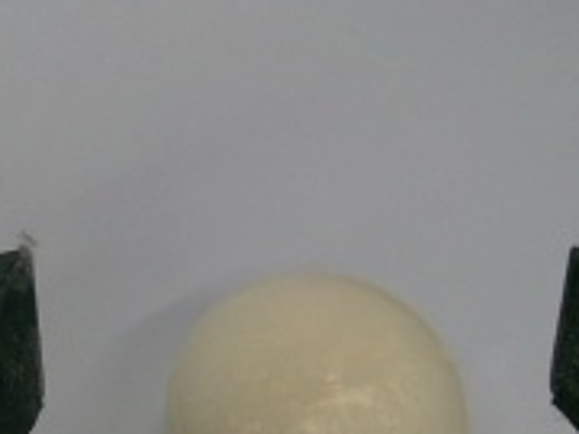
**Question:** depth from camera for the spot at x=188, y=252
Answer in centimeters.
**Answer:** 20.6 cm.

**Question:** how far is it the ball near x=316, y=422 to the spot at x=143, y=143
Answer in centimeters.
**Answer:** 12.5 cm.

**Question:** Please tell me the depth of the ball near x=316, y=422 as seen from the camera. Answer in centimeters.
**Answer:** 14.2 cm.

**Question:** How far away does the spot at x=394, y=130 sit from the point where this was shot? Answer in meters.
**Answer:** 0.250 m.

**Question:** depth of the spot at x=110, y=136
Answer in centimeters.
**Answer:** 23.2 cm.

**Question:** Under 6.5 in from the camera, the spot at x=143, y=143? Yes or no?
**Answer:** No.

